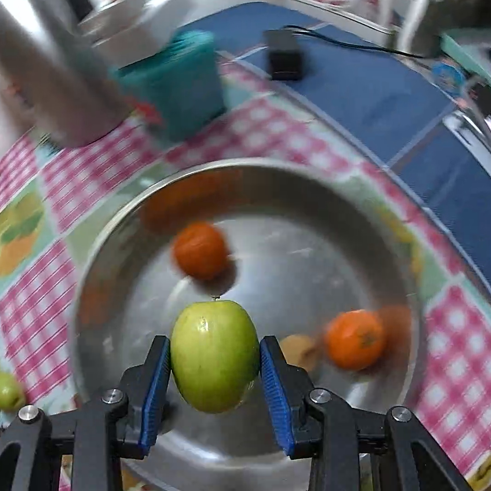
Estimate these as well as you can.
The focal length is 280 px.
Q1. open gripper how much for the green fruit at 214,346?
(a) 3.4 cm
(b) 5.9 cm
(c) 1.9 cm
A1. a

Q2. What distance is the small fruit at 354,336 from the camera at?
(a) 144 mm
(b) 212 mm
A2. a

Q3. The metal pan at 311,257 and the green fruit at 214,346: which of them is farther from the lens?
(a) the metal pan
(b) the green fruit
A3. a

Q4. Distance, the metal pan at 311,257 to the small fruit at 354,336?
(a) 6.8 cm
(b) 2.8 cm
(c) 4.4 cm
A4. a

